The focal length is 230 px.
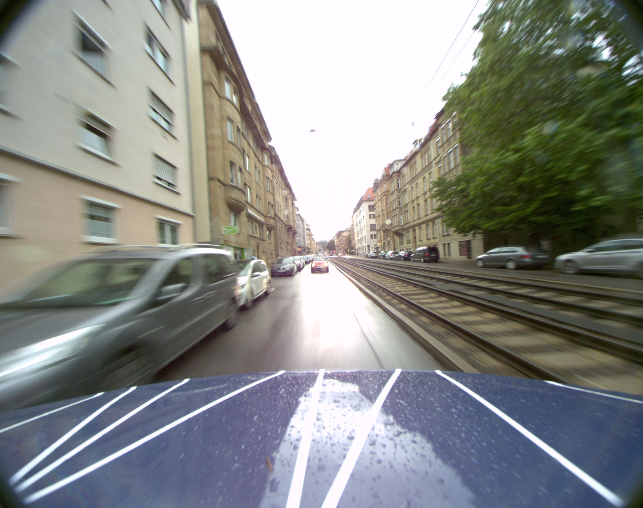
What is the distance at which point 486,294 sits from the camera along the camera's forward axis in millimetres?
7305

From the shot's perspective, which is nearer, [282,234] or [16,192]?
[16,192]

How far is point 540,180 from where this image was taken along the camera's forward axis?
12.8m

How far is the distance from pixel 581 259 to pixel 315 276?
46.0ft

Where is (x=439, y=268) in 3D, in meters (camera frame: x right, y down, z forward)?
(7.67, 0.81, 14.80)

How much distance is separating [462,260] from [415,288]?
58.3ft

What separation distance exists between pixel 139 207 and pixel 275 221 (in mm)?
27785

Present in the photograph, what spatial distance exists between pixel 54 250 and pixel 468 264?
976 inches

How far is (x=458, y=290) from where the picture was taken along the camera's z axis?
25.3 feet

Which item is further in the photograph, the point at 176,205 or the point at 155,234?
the point at 176,205

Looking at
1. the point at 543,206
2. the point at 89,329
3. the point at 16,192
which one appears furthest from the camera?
the point at 543,206

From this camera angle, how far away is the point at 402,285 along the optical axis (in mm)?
10178

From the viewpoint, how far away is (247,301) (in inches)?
260

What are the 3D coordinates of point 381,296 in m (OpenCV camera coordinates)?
(2.08, 1.41, 7.95)

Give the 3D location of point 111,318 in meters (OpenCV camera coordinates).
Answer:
(-2.26, 0.66, 2.41)

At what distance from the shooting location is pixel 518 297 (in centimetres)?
626

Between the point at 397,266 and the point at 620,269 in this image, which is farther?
the point at 397,266

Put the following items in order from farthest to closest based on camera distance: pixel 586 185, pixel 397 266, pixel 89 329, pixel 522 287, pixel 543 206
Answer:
pixel 397 266, pixel 543 206, pixel 586 185, pixel 522 287, pixel 89 329

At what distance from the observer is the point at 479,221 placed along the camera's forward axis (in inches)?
639

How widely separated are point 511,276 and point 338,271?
37.5 feet

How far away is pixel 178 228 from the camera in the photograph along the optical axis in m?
11.0

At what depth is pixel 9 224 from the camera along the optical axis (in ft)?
16.3

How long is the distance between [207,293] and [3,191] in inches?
215
